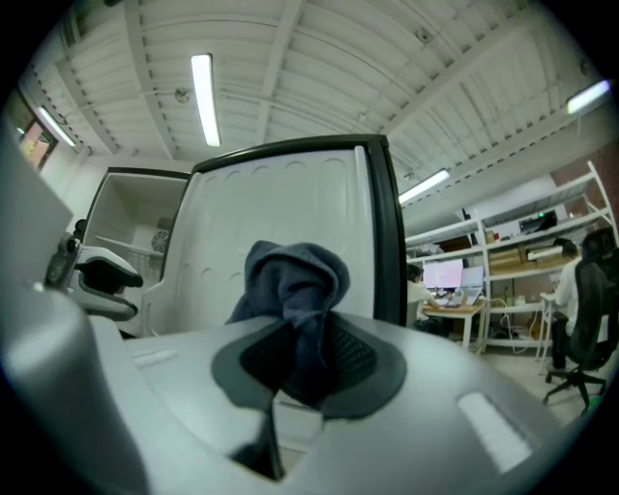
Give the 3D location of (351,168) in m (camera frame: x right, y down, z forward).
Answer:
(0.058, -0.102, 0.193)

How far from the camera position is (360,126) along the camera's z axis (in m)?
1.59

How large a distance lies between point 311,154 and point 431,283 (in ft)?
8.14

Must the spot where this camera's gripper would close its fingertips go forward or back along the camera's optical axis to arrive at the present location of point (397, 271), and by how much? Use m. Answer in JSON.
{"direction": "forward", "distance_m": 0.031}

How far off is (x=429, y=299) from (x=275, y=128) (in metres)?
2.79

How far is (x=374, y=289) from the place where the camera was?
0.14 metres

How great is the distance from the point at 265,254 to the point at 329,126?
2.19 m

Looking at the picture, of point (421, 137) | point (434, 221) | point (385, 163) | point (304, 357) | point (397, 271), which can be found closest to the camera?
point (304, 357)

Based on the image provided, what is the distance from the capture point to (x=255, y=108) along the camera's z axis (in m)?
1.41

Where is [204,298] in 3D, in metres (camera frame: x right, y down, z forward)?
(-0.164, 0.090, 0.185)

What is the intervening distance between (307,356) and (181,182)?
1.532 ft

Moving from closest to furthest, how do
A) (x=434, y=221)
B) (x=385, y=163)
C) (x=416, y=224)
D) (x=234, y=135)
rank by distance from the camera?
1. (x=385, y=163)
2. (x=234, y=135)
3. (x=434, y=221)
4. (x=416, y=224)

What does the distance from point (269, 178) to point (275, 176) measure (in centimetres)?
1.0

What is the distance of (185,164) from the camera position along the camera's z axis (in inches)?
82.26

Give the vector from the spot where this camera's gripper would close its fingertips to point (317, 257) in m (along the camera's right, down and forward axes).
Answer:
(0.012, -0.040, -0.004)

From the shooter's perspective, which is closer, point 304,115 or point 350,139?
point 350,139

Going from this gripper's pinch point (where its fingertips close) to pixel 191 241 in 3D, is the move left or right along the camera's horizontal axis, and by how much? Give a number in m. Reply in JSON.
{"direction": "left", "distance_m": 0.205}

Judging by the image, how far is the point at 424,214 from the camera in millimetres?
2780

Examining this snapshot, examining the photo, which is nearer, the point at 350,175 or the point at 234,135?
the point at 350,175

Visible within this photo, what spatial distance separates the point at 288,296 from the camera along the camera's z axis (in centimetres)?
9.7

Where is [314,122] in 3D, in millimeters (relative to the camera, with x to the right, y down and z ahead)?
(47, -1546, 1604)

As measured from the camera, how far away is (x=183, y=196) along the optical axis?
0.24m

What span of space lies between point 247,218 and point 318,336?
183 mm

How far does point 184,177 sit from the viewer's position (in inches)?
11.69

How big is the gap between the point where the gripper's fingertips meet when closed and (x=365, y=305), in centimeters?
7.2

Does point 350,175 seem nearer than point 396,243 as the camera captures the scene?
No

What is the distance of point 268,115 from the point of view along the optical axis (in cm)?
143.4
